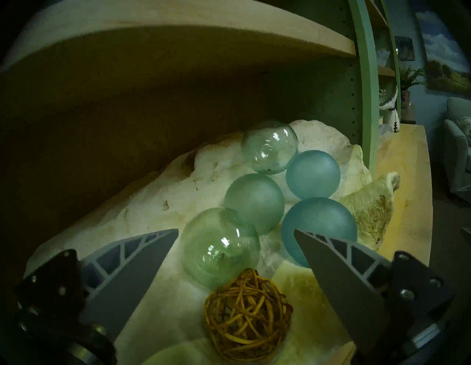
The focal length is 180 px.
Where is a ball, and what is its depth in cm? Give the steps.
Location: (313, 173)
Edges: (286, 176), (340, 172)
Size in the image = √((340 - 286)² + (176 - 172)²) = 54 px
True size ≈ 9.2 cm
Depth = focal length × true size / size in the image = 180 × 9.2 / 54 = 30.7 cm
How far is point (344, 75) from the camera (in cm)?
34.4
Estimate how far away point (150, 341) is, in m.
0.153
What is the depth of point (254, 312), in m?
0.132
